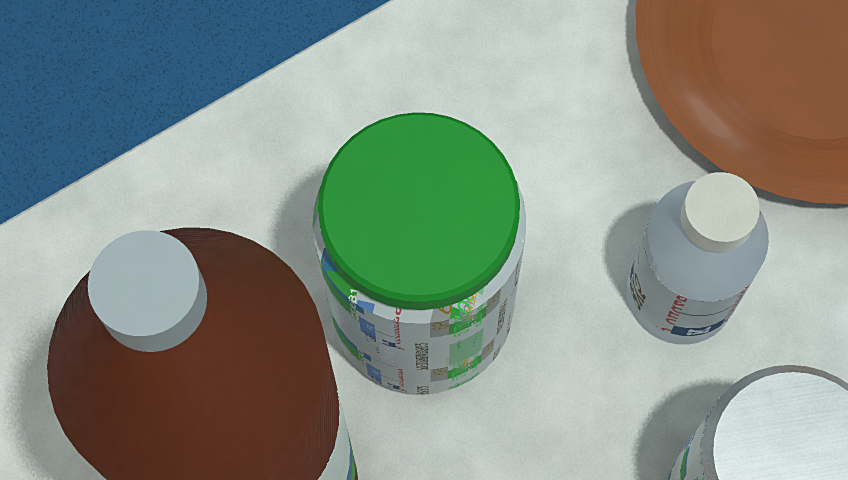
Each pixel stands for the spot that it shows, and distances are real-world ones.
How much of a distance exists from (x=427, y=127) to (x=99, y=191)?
0.705 feet

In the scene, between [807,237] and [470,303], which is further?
[807,237]

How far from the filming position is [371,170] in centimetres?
62.2

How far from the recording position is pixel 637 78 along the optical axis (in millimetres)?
789

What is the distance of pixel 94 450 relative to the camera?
19.16 inches

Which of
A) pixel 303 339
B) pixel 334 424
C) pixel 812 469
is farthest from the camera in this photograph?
pixel 812 469

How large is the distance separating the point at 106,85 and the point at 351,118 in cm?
86.9

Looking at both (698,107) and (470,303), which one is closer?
(470,303)

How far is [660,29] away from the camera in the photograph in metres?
0.780

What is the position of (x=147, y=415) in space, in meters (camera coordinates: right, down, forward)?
(-0.080, 0.051, 0.464)

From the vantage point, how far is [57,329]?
501 millimetres

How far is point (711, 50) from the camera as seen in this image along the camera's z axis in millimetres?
789

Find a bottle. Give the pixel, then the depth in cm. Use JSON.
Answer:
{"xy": [197, 364], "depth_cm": 45.3}

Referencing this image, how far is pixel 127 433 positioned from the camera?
1.550 feet

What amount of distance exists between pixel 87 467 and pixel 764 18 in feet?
1.292

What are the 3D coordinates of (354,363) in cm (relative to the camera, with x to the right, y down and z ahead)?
(-3.2, 5.7, 73.1)

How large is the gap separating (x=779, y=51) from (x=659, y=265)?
0.572 ft

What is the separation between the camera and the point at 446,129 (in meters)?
0.628
